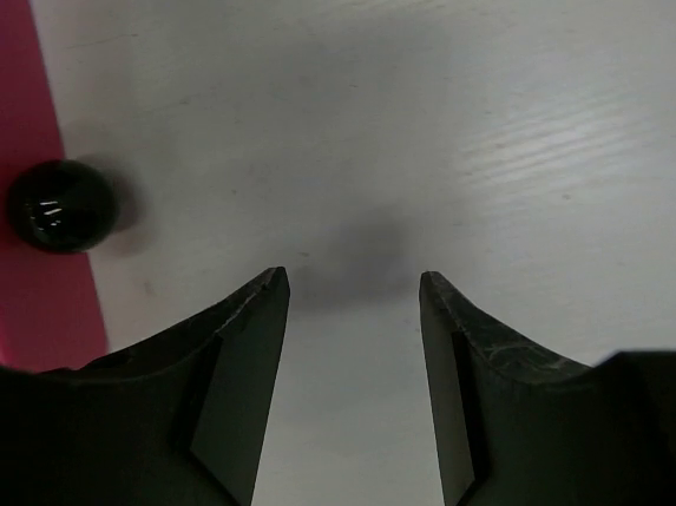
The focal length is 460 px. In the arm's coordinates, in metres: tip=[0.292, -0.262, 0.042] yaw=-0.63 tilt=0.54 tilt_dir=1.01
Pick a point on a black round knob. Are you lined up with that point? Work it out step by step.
Black round knob: pixel (61, 207)
Going straight down, the gripper lands at: (357, 249)
Offset right in the picture ≈ -0.088 m
Offset up in the picture ≈ 0.025 m
Picture right, in the arm's axes = (cos(yaw), sin(yaw)) = (cos(-0.63), sin(-0.63)) = (0.808, -0.589)
Picture up, in the arm's axes = (-sin(yaw), cos(yaw)) = (0.589, 0.808)
Move = offset right * picture right + offset up * picture up = -0.088 * (0.808, -0.589) + 0.025 * (0.589, 0.808) = (-0.056, 0.072) m
New position = tip + move = (0.292, -0.262) + (-0.056, 0.072) = (0.236, -0.190) m
Length of the move = sqrt((-0.056)^2 + 0.072^2) = 0.091 m
Lined up (within 0.02 m)? 0.091 >= 0.02, so no
